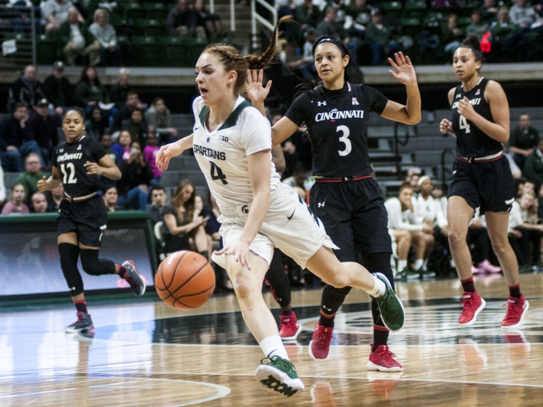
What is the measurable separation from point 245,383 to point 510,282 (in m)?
3.22

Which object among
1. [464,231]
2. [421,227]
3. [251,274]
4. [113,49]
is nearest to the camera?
[251,274]

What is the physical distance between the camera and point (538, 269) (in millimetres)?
14827

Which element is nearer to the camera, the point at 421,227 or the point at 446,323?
the point at 446,323

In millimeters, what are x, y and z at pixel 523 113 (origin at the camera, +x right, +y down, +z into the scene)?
(5921, -2122, 20530)

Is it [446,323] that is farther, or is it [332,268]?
[446,323]

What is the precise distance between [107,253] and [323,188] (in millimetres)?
6870

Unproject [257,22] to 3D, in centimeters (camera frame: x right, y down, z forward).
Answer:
(-32, -412, 1992)

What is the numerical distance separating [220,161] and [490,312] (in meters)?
4.54

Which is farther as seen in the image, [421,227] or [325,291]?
[421,227]

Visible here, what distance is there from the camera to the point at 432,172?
18.3 metres

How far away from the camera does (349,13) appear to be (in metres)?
20.0

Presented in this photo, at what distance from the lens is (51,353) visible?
650cm

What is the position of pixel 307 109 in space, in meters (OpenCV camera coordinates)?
(0.22, -0.59, 5.43)

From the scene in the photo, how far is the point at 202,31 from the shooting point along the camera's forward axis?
18758 mm

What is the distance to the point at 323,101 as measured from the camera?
5428 millimetres

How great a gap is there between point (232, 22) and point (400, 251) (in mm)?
7957

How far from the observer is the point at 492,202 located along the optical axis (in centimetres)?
701

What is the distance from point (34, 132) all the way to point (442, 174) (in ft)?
26.4

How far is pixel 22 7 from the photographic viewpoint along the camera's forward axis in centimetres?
1717

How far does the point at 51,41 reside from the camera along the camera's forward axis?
17415 mm

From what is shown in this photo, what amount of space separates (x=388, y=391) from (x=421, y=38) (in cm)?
1662

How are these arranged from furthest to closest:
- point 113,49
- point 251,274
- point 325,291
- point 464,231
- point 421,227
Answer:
point 113,49 > point 421,227 > point 464,231 > point 325,291 > point 251,274
